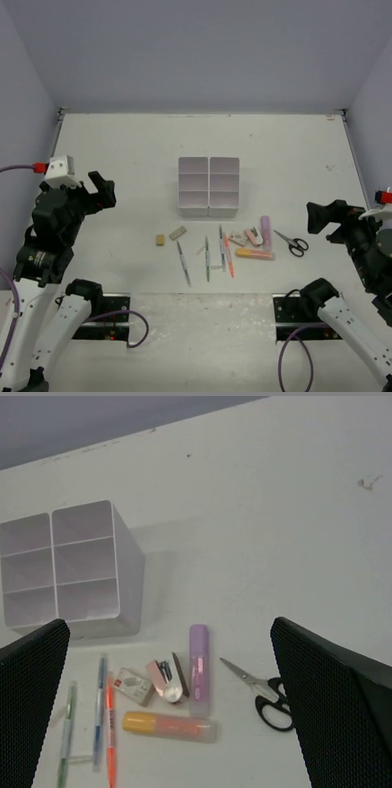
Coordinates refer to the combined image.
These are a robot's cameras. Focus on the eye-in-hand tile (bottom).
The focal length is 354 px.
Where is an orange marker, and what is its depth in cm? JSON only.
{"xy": [169, 725], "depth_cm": 42.3}
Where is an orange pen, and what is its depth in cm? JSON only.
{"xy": [109, 725], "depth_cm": 45.4}
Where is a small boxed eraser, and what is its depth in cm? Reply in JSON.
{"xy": [134, 686], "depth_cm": 46.1}
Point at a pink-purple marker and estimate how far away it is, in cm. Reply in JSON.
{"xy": [198, 663], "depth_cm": 44.9}
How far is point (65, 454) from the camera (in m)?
0.79
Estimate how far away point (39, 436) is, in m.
0.80
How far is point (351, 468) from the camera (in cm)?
53.2
